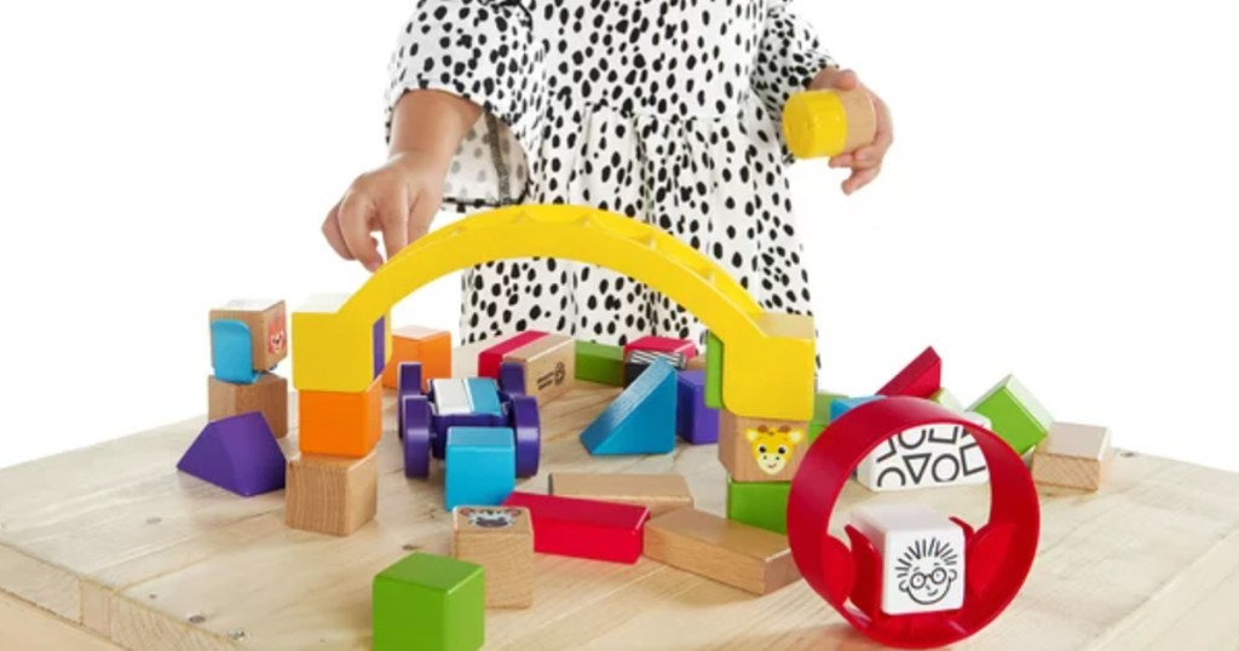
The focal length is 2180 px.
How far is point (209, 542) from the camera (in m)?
1.013
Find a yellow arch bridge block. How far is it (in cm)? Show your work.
Location: (586, 240)
Edges: (297, 314), (810, 321)
Size in the image = sqrt((810 - 297)**2 + (321 - 314)**2) = 513 px
Actual size ~ 23.8 cm
Depth = focal length * actual size / size in the image = 2180 * 23.8 / 513 = 101.1 cm
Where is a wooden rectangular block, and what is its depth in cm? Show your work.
Location: (721, 551)
Edges: (646, 529), (799, 571)
Size in the image = sqrt((799 - 646)**2 + (571 - 529)**2) = 159 px
Actual size ~ 7.2 cm
Depth = focal length * actual size / size in the image = 2180 * 7.2 / 159 = 98.7 cm
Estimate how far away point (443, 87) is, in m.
1.294
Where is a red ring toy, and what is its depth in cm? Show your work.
Location: (864, 562)
Edges: (791, 480), (1027, 574)
Size in the image = sqrt((1027 - 791)**2 + (574 - 480)**2) = 254 px
Actual size ~ 10.8 cm
Depth = focal length * actual size / size in the image = 2180 * 10.8 / 254 = 92.7 cm
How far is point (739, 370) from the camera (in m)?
1.000
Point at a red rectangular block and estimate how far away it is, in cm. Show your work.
Location: (585, 528)
Edges: (505, 505), (643, 540)
Size in the image = sqrt((643 - 505)**2 + (540 - 505)**2) = 142 px
Actual size ~ 6.6 cm
Depth = focal length * actual size / size in the image = 2180 * 6.6 / 142 = 101.3 cm
